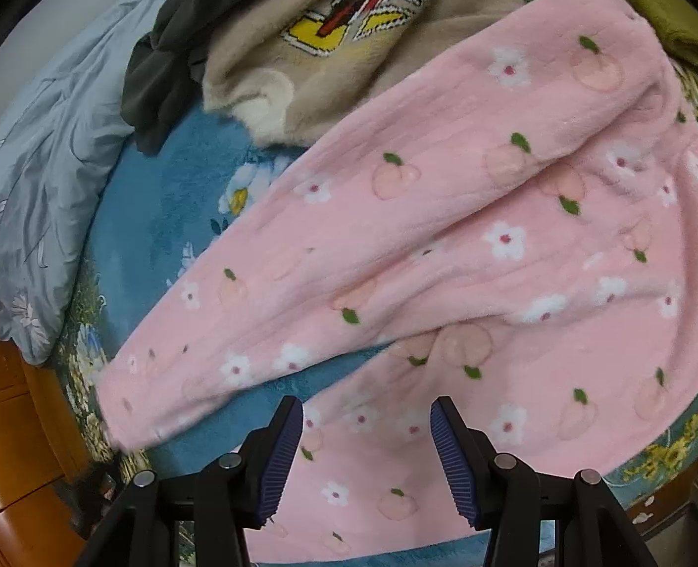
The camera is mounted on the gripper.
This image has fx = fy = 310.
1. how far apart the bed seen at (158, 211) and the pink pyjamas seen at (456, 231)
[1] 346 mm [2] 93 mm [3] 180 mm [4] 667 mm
[1]
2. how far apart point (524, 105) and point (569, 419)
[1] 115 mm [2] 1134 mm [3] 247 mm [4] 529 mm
[3]
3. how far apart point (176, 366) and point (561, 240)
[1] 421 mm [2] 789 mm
[1]
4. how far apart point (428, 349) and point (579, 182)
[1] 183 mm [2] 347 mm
[1]
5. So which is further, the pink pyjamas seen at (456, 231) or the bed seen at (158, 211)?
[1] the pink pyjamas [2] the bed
[2]
